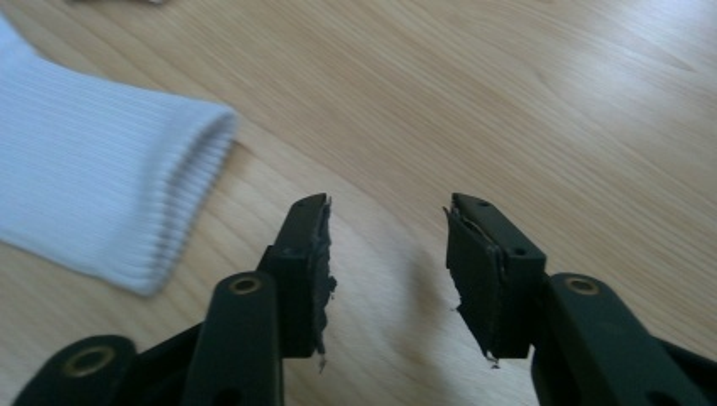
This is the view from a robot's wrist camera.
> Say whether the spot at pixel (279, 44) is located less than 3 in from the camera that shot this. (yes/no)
no
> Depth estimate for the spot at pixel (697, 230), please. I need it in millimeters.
Roughly 139 mm from the viewpoint.
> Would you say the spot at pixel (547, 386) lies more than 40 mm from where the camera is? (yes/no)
yes
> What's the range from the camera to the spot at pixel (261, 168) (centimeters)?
About 14.1 cm.
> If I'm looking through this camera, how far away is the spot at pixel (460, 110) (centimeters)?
Somewhere near 15.7 cm.
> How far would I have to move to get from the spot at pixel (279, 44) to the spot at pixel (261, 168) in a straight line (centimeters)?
Straight line: 6.5 cm.
